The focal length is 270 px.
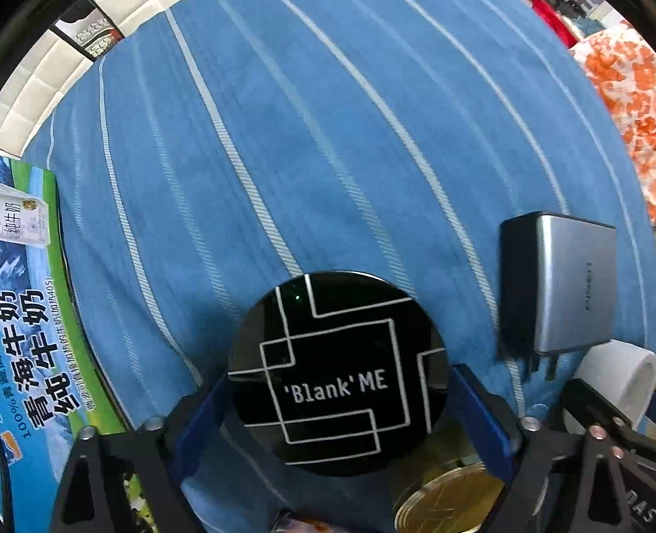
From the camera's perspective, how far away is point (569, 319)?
79mm

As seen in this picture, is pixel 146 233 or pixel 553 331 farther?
pixel 146 233

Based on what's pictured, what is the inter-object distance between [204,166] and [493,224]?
13.9cm

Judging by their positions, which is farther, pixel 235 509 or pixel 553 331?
pixel 235 509

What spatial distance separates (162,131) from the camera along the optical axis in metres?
0.118

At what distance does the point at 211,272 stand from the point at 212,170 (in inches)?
1.90

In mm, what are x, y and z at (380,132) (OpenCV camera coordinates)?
(23, -61, 111)

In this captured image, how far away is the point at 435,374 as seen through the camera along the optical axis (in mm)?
89

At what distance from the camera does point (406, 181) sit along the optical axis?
0.363 ft

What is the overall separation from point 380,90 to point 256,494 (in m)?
0.229

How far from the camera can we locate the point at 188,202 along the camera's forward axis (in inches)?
4.58

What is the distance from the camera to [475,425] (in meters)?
0.072

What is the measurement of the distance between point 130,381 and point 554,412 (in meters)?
0.257

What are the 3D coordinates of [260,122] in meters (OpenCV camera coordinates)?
(-0.033, -0.069, 0.115)

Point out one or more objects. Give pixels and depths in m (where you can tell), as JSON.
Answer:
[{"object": "round black compact", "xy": [339, 373], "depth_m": 0.091}, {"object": "gold round tin", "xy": [445, 506], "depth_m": 0.083}, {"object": "blue striped bedspread", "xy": [294, 141], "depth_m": 0.114}, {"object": "milk carton box", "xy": [23, 319]}]

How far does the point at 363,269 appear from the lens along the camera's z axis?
11.1cm

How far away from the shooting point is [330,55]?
11.3cm
